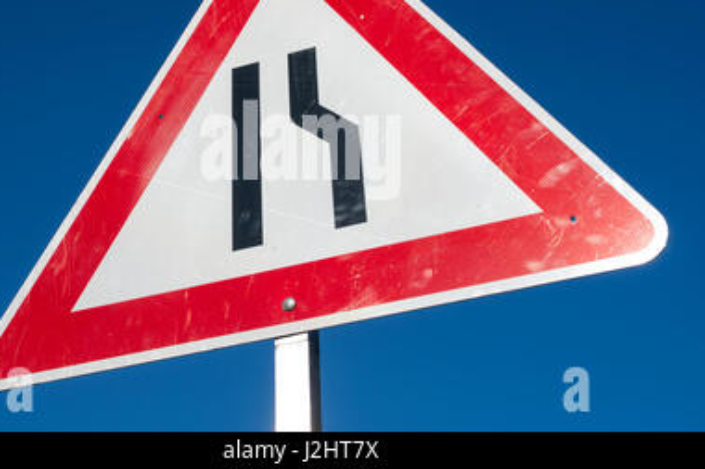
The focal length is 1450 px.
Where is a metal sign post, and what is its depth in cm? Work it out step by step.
Position in the image: (297, 384)
Opposite edges: (297, 334), (297, 430)
Apparent span = 430 - 334 = 96 px
Actual span ≈ 11.7 cm
Depth = focal length * actual span / apparent span = 1450 * 11.7 / 96 = 176.7 cm
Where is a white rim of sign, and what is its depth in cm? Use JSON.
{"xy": [353, 314], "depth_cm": 180.5}
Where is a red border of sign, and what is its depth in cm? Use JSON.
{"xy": [327, 280], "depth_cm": 183.4}
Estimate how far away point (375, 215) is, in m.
1.853
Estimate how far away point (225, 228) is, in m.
1.942
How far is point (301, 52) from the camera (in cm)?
206.0
